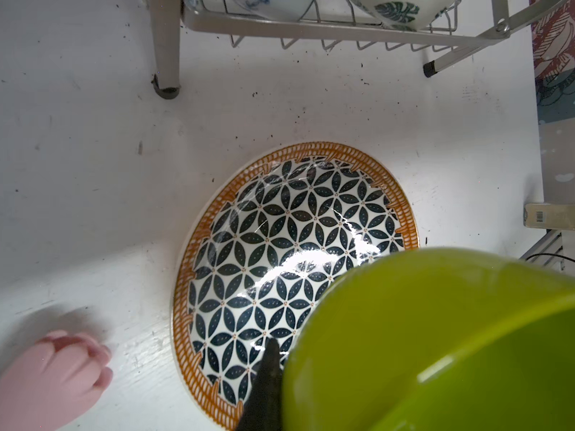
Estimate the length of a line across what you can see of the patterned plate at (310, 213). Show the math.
Physical size ~ 18.0 cm
Edge pixels: (177, 359), (376, 162)
Apparent size = sqrt((376 - 177)**2 + (359 - 162)**2) = 280 px
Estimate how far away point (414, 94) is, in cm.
29.9
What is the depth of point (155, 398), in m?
0.172
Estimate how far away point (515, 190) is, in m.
0.434
